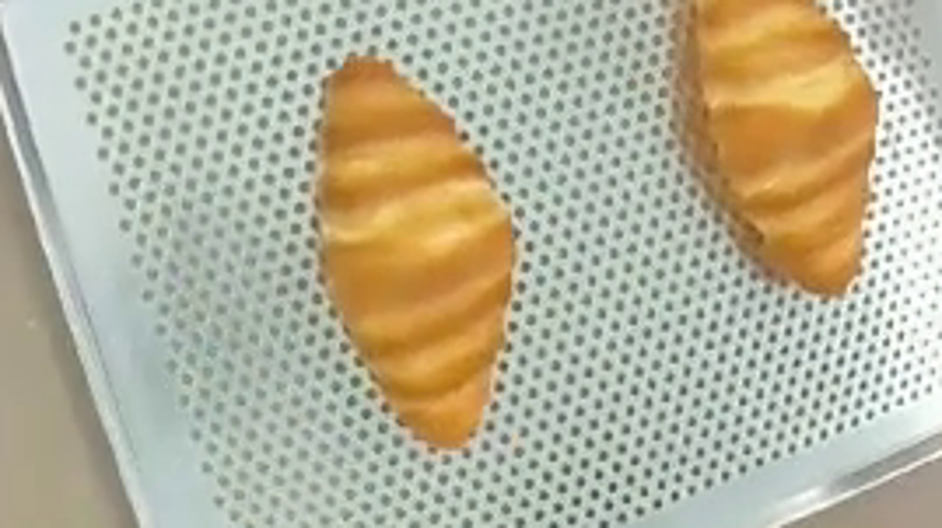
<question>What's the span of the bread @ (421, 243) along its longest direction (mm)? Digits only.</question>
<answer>126</answer>
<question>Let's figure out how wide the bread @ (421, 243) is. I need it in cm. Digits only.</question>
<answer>6.8</answer>
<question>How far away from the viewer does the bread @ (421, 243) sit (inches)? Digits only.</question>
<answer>17.4</answer>
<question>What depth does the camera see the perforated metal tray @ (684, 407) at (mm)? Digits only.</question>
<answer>513</answer>
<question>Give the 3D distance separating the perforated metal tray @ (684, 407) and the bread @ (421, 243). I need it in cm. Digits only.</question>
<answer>14.6</answer>
